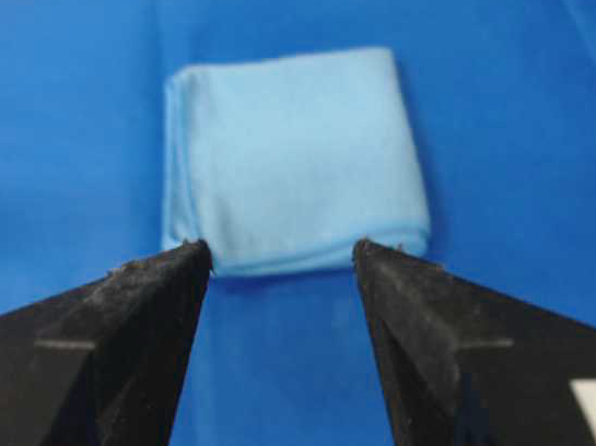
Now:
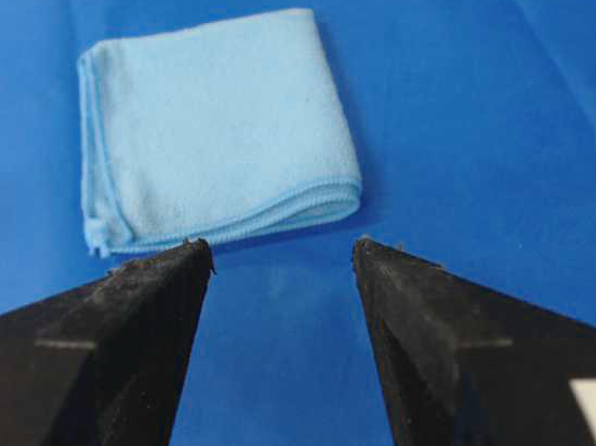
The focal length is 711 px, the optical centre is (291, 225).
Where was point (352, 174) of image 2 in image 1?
[421, 217]
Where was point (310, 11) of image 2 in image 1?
[389, 51]
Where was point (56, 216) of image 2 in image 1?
[138, 232]
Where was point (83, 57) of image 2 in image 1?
[172, 81]
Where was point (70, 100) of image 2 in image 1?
[157, 120]
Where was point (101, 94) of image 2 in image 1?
[187, 119]
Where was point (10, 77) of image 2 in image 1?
[102, 94]
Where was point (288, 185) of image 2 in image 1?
[358, 222]
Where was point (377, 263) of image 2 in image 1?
on the gripper
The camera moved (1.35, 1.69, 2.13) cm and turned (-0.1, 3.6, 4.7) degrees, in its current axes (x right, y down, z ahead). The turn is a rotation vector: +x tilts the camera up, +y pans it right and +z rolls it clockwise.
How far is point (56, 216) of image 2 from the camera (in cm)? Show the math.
In image 1: (138, 232)
Lens distortion: small
With the camera's turn undone = (138, 232) rotated by (0.1, -3.6, -4.7) degrees = (92, 245)
Parallax in x = 92 - 56 = 36 px
Pixels from centre = 92 - 291 = -199 px
Depth = (focal length * move right - pixels from centre * move ahead) / parallax = (711 * 1.35 - (-199) * 2.13) / 36 = (959.85 - (-423.87)) / 36 = 1383.72 / 36 = 38.4 cm
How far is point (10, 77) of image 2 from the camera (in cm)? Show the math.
In image 1: (102, 94)
Lens distortion: small
With the camera's turn undone = (102, 94) rotated by (0.1, -3.6, -4.7) degrees = (43, 108)
Parallax in x = 43 - 10 = 33 px
Pixels from centre = 43 - 291 = -248 px
Depth = (focal length * move right - pixels from centre * move ahead) / parallax = (711 * 1.35 - (-248) * 2.13) / 33 = (959.85 - (-528.24)) / 33 = 1488.09 / 33 = 45.1 cm
